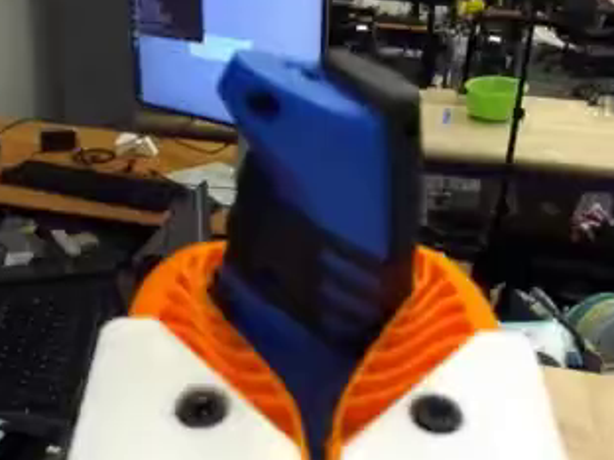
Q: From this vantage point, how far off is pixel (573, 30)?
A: 6.30 m
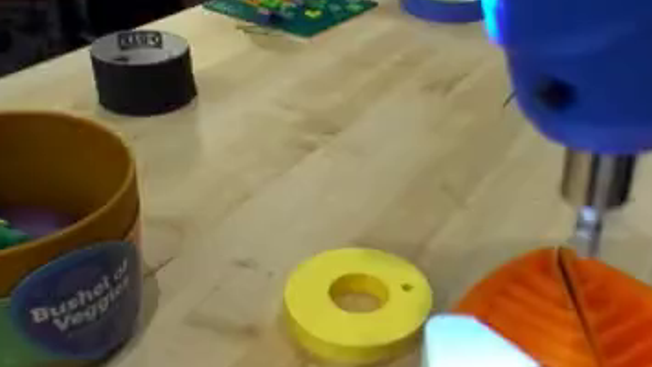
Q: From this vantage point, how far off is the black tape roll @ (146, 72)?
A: 0.60 m
